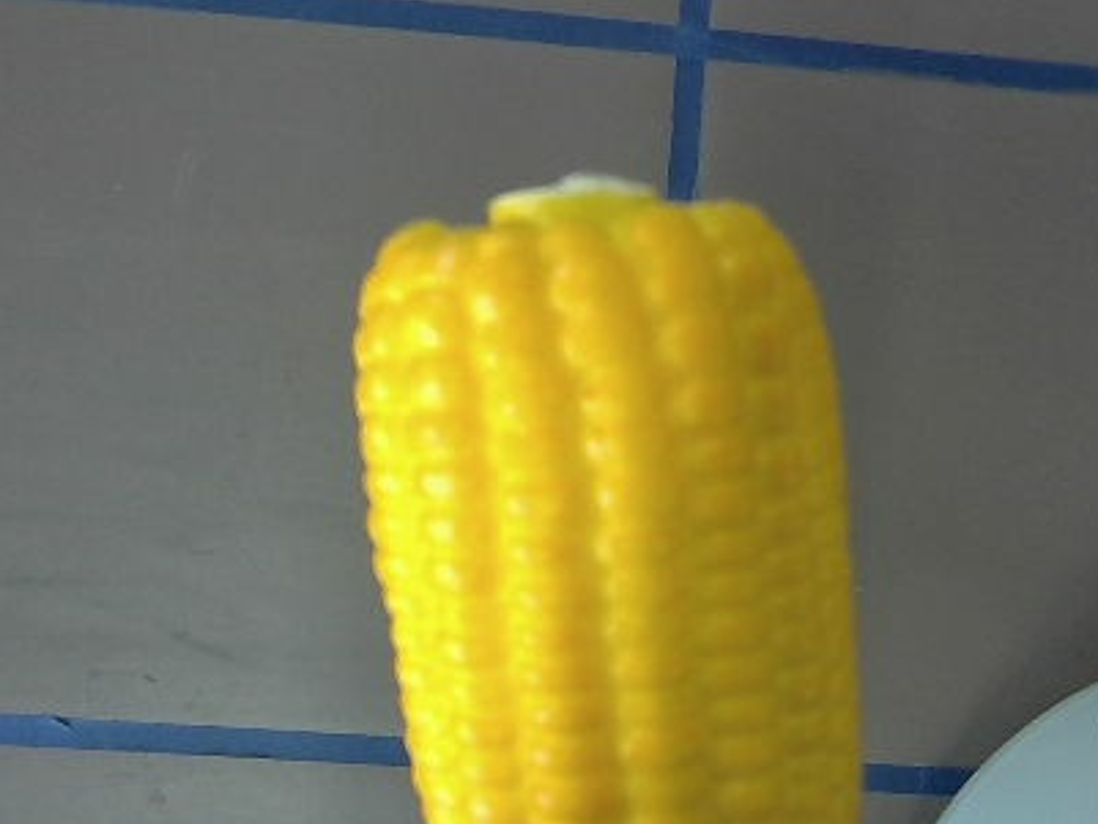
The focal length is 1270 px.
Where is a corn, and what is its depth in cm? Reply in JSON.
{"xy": [601, 409], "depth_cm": 11.3}
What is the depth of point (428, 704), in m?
0.126
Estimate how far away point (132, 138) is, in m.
0.400
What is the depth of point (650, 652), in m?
0.116
